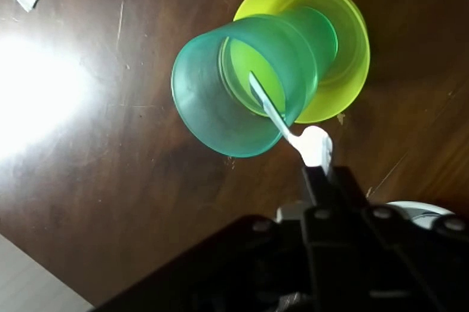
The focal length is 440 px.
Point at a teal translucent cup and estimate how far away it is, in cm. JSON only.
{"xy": [281, 46], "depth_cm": 29.1}
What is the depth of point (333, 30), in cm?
36.3
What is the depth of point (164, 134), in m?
0.540
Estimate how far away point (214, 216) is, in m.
0.569
